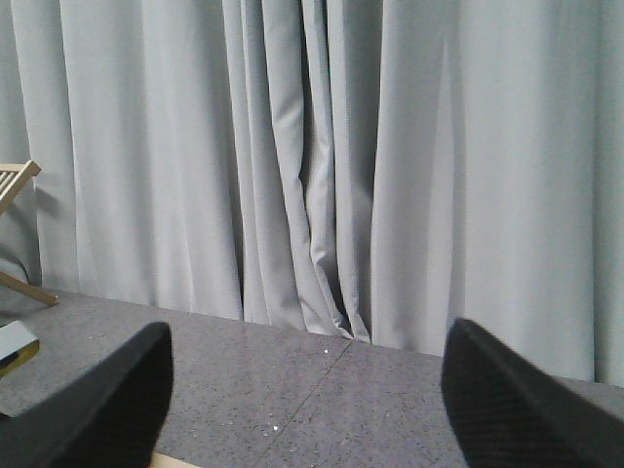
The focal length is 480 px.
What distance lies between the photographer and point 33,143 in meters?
0.914

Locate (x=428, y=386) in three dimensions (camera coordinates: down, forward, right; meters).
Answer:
(0.203, 0.599, 0.141)

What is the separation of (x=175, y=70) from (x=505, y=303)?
1.959ft

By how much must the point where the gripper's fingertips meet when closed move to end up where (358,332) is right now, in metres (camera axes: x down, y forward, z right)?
(0.133, 0.604, 0.063)

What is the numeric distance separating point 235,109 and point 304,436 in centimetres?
45.9

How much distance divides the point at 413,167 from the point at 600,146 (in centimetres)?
21.9

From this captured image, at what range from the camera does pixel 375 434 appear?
20.26 inches

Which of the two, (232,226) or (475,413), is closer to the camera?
(475,413)

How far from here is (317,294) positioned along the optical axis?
0.731 meters

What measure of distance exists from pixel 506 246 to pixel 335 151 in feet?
0.848

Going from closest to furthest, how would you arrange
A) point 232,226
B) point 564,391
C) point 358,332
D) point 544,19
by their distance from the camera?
point 564,391 < point 544,19 < point 358,332 < point 232,226

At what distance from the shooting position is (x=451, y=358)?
0.110m

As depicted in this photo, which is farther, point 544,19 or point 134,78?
point 134,78

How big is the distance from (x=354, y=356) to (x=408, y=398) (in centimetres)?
12.0

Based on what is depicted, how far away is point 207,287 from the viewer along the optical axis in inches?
32.64

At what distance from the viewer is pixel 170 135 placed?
0.829 meters

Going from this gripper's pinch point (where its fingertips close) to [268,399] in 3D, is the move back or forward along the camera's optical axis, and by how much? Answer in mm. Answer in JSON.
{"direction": "forward", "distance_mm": 468}

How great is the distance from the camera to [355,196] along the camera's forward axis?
66.7 centimetres

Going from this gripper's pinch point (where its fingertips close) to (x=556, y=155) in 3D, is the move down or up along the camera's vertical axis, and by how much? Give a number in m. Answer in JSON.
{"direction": "up", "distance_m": 0.113}

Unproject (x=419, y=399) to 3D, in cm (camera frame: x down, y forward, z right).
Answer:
(21.0, 57.4, 12.4)

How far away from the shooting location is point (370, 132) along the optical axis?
2.182 feet

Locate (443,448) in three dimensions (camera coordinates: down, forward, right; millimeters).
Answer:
(228, 488, 129)

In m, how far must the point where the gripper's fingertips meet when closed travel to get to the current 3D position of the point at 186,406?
0.520

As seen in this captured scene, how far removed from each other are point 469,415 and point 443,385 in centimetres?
1.5

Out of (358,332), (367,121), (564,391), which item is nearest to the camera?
(564,391)

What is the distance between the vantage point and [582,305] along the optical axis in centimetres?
59.2

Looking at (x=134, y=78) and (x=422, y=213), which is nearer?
(x=422, y=213)
